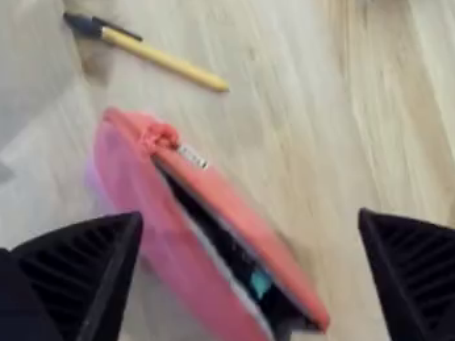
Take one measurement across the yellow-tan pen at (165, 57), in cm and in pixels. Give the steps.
Physical span ≈ 14.2 cm
Opposite edges: (65, 16), (226, 83)
Span in the image = √((226 - 65)² + (83 - 16)²) = 174 px
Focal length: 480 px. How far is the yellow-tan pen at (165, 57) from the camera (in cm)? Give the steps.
Distance = focal length × physical span / span in the image = 480 × 14.2 / 174 = 39.2 cm
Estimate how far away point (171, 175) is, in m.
0.322
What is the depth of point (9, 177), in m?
0.382
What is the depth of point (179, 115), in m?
0.416
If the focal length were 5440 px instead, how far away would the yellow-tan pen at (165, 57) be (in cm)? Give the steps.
Distance = focal length × physical span / span in the image = 5440 × 14.2 / 174 = 444.0 cm
